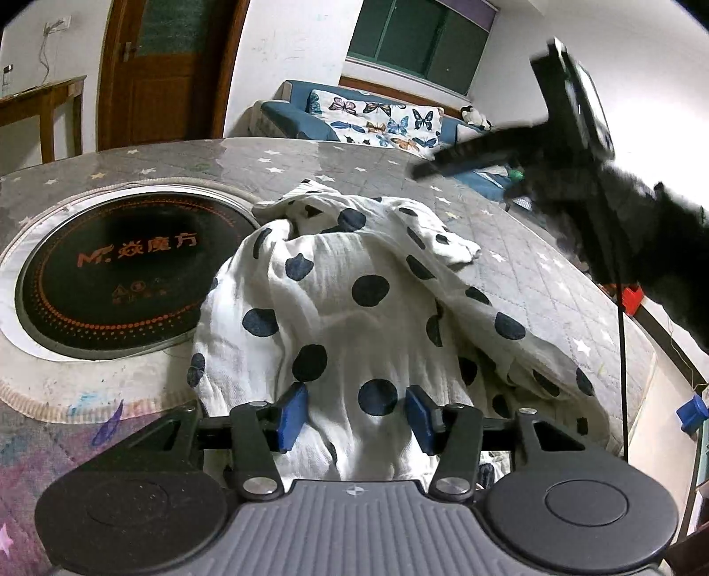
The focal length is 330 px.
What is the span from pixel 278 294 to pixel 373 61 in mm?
3377

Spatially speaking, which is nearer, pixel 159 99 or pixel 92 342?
pixel 92 342

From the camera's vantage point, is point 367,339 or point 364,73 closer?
point 367,339

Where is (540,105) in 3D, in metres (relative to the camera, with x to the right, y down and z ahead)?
(1.862, -2.093, 2.463)

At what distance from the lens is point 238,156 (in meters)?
0.436

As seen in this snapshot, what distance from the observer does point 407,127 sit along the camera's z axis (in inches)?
86.19

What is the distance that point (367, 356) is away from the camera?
15.8 centimetres

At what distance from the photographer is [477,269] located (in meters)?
0.347

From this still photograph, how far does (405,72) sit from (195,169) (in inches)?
131.24

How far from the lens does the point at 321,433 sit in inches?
5.46

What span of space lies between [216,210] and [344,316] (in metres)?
0.227

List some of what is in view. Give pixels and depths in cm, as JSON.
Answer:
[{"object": "worktop", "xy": [399, 160], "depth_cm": 64.2}, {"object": "round black induction hob", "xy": [128, 275], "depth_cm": 20.8}]

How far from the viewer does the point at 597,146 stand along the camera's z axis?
163 mm

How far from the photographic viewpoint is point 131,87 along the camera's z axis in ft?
4.539

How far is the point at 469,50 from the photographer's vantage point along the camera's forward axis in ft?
8.935

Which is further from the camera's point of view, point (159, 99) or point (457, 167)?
point (159, 99)

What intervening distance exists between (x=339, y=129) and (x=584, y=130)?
200.2cm

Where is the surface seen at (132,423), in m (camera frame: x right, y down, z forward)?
(-0.113, 0.056, 0.131)
